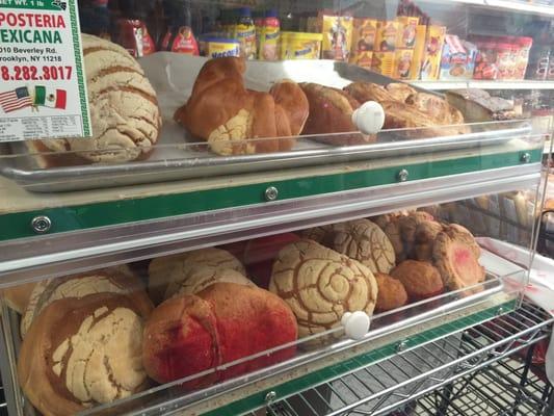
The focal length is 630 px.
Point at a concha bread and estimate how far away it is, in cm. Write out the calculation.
Location: (83, 290)
Edge pixels: (29, 300), (141, 284)
Apparent size = sqrt((141 - 29)**2 + (300 - 284)**2) = 113 px
True size ~ 10.6 cm
Depth = focal length * true size / apparent size = 630 * 10.6 / 113 = 59.1 cm
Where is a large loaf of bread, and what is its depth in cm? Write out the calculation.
Location: (216, 333)
Edge pixels: (143, 348), (293, 316)
Apparent size = sqrt((293 - 143)**2 + (348 - 316)**2) = 153 px
True size ~ 14.2 cm
Depth = focal length * true size / apparent size = 630 * 14.2 / 153 = 58.5 cm
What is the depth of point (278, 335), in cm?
62.1
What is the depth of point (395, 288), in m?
0.733
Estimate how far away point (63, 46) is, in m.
0.479
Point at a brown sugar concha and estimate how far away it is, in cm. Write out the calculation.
Location: (321, 285)
Edge pixels: (273, 268), (374, 305)
Apparent size = sqrt((374 - 273)**2 + (305 - 268)**2) = 108 px
True size ~ 11.3 cm
Depth = focal length * true size / apparent size = 630 * 11.3 / 108 = 65.9 cm
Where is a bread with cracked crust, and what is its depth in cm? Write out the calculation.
Location: (110, 111)
Edge pixels: (90, 161), (130, 55)
Apparent size = sqrt((130 - 90)**2 + (161 - 55)**2) = 113 px
True size ~ 9.7 cm
Depth = focal length * true size / apparent size = 630 * 9.7 / 113 = 54.1 cm
